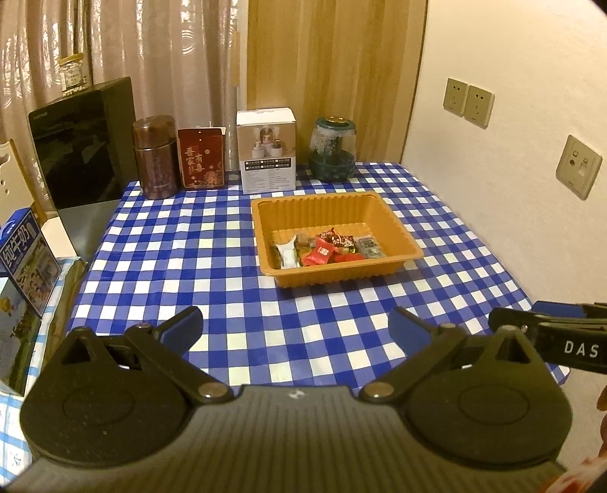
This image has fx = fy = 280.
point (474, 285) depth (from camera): 471mm
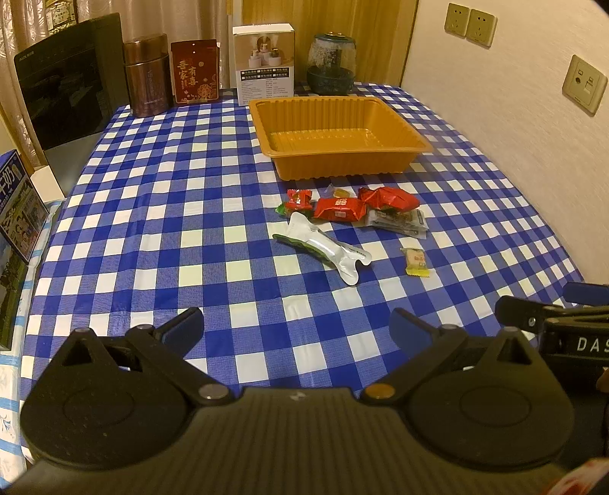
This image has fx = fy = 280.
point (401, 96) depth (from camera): 727mm
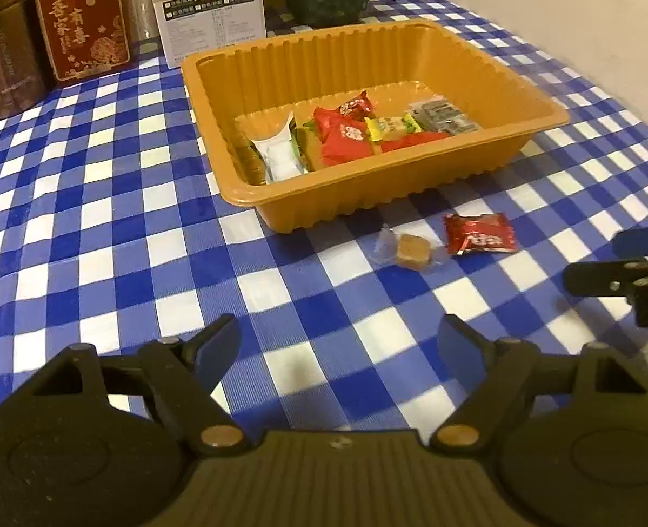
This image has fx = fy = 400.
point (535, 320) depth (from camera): 228mm
